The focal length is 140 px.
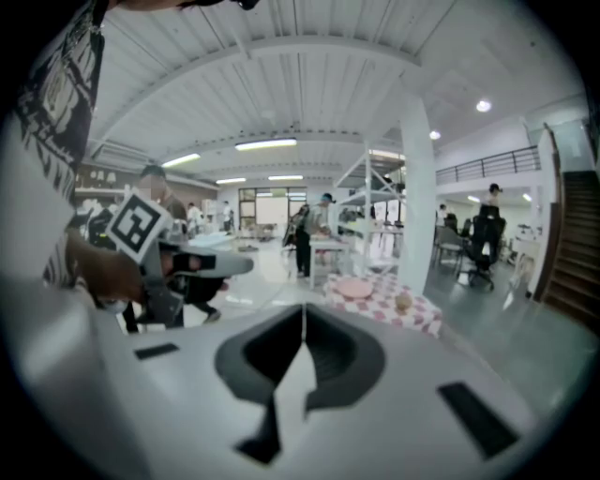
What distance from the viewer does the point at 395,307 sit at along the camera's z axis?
27.25 inches

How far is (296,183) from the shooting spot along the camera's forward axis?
4835 mm

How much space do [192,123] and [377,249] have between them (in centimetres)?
401.5

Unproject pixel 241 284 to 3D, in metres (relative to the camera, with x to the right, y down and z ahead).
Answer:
(-1.080, 0.837, 2.196)

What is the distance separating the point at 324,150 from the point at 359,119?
59.84 inches

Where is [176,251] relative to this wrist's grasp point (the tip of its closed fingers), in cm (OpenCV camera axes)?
(-15.2, -3.3, 3.2)

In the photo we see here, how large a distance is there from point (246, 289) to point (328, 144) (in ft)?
11.82

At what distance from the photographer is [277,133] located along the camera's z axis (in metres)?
2.13

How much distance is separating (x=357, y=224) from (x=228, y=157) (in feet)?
13.48

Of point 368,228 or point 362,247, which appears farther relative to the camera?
point 362,247

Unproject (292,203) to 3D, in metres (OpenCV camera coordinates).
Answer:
(-0.470, -1.122, 4.954)

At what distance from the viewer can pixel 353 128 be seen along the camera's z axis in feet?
7.64

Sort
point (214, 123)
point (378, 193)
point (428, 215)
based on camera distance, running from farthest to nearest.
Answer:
point (214, 123) > point (378, 193) > point (428, 215)

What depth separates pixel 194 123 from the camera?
177.3cm

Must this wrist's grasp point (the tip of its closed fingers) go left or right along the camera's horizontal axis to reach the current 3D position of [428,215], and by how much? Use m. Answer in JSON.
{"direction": "right", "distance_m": 1.255}

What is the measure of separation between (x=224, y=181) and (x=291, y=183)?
244.1 cm

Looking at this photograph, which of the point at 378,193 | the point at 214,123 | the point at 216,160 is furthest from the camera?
the point at 216,160

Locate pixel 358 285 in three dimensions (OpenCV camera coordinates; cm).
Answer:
(39.3, 37.1, 96.9)

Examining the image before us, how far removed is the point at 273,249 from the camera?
14.827 feet

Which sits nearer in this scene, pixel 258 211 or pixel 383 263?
pixel 383 263

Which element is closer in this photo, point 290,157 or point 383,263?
point 383,263

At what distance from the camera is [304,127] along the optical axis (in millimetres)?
2395

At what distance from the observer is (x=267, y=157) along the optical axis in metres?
3.88

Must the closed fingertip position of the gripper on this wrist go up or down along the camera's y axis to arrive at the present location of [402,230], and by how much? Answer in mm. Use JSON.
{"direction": "up", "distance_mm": 111}

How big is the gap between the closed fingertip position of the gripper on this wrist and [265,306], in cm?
186.7

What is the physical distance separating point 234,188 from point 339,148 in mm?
3810

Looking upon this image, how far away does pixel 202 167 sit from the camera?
3939 mm
